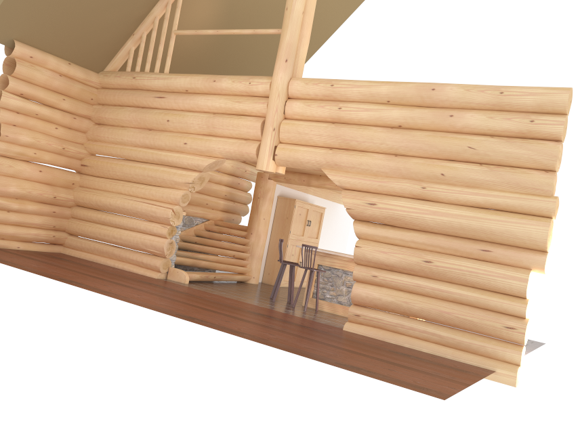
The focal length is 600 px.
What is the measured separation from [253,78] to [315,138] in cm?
204

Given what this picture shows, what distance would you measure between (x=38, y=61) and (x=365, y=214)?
790 cm

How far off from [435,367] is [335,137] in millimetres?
4585

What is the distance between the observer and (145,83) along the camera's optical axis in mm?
13677

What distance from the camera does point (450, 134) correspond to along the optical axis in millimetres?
10139

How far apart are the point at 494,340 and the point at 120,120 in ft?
30.9

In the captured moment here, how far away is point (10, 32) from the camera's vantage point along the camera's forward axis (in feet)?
40.5

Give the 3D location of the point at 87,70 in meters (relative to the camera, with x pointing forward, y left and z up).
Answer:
(14.18, 4.79, 3.48)

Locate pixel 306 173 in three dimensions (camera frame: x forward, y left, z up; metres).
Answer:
(15.21, -0.39, 1.12)

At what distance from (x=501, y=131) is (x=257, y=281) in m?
7.97

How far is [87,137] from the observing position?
47.3ft

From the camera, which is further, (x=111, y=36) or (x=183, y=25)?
(x=183, y=25)

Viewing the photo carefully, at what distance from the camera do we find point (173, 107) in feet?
43.6

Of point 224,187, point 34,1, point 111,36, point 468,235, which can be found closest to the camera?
point 468,235

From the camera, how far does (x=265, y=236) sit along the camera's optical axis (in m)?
15.8

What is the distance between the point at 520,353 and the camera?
911cm

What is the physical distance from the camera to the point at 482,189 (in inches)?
384

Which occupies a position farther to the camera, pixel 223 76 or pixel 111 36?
pixel 111 36

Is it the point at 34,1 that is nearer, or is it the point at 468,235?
the point at 468,235

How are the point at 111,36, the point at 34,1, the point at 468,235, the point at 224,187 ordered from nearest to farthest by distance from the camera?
the point at 468,235, the point at 34,1, the point at 111,36, the point at 224,187

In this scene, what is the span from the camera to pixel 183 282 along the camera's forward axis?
506 inches

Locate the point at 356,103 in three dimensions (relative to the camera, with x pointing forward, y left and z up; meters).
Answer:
(11.09, -1.21, 2.11)

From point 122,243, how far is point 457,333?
7.60 meters
